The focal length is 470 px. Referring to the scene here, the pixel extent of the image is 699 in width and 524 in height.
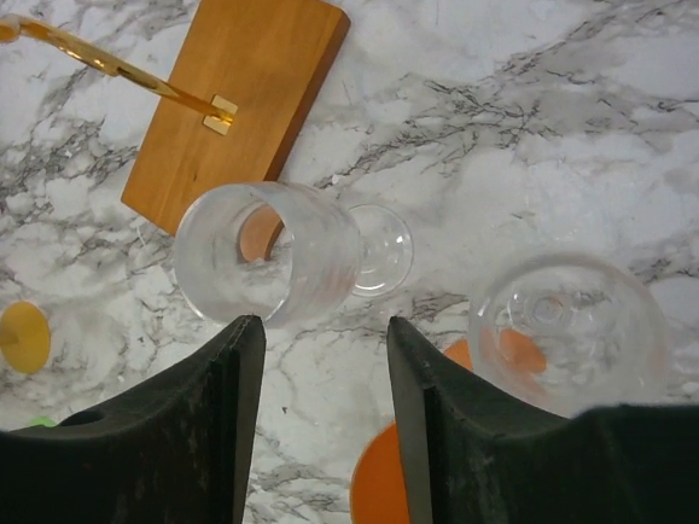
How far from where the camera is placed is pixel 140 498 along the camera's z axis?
0.195ft

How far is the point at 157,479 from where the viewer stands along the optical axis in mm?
64

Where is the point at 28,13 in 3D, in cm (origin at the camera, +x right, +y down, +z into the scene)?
(-32.0, -24.8, 46.3)

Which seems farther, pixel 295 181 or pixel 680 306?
pixel 295 181

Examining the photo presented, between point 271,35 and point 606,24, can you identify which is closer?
point 606,24

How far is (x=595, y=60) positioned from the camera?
0.299 metres

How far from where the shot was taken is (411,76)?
339mm

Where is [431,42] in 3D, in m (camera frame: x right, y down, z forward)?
(0.058, -0.154, 0.333)

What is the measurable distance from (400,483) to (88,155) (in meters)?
0.416

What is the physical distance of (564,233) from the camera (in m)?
0.309

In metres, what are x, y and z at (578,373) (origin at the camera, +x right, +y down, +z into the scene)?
(0.149, 0.072, 0.307)

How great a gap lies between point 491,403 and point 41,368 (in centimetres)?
52.6

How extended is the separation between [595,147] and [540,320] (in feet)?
0.381

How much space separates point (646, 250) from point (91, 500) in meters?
0.323

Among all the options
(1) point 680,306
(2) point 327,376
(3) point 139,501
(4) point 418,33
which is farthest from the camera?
(2) point 327,376

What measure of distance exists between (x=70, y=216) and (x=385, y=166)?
1.036 feet

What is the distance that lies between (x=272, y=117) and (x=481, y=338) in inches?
8.67

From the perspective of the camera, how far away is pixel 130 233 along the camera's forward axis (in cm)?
42.7

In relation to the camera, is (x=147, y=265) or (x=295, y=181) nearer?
(x=295, y=181)

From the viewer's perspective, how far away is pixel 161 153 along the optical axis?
388mm

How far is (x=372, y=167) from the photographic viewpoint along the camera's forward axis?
350mm

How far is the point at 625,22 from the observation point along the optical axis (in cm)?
29.3

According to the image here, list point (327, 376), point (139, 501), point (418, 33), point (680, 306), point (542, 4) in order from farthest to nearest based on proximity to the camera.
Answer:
1. point (327, 376)
2. point (418, 33)
3. point (542, 4)
4. point (680, 306)
5. point (139, 501)
